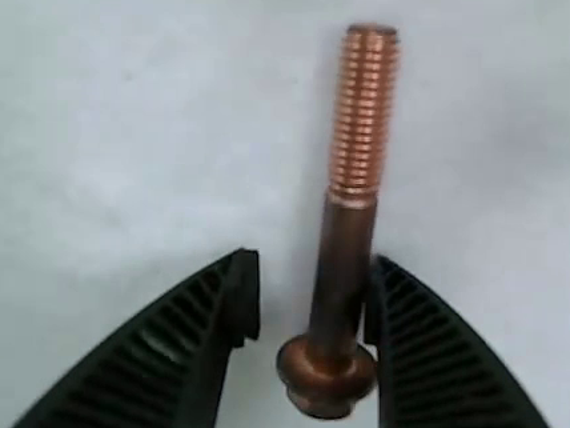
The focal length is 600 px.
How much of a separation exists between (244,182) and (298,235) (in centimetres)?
1.7

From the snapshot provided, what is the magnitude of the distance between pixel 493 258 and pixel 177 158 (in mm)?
70

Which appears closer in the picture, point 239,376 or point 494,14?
point 494,14

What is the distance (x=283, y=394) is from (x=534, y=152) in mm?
82

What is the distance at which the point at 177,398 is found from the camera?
0.303 feet

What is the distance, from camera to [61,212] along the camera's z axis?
0.14m

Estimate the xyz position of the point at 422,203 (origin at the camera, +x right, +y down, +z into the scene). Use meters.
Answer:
(0.029, -0.002, 0.124)

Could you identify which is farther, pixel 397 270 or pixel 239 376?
pixel 239 376

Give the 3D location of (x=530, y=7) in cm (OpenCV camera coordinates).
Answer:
(4.4, -3.7, 10.6)

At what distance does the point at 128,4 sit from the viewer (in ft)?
0.38

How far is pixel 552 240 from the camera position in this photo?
124 mm

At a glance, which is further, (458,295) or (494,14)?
(458,295)

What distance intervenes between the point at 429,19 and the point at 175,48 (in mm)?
49

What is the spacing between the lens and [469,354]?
9.9cm

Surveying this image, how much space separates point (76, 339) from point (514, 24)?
122 mm

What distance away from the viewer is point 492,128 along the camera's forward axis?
0.381 feet

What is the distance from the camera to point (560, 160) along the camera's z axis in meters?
0.12

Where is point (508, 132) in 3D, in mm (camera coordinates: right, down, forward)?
(43, -16, 116)

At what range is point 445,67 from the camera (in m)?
0.11

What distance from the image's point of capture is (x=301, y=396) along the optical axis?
0.425 ft
